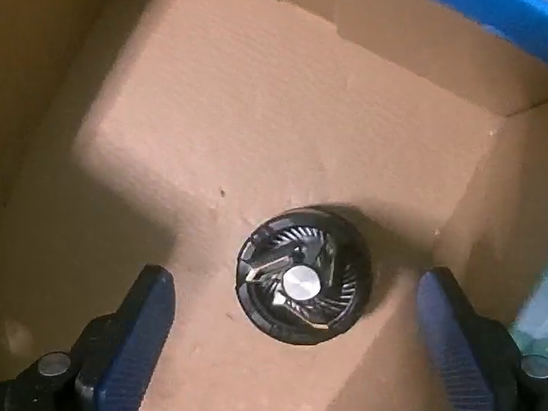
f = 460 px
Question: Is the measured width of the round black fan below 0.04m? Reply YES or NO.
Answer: NO

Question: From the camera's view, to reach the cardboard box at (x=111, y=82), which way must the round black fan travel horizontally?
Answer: left

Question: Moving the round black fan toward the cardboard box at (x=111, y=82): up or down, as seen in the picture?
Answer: up

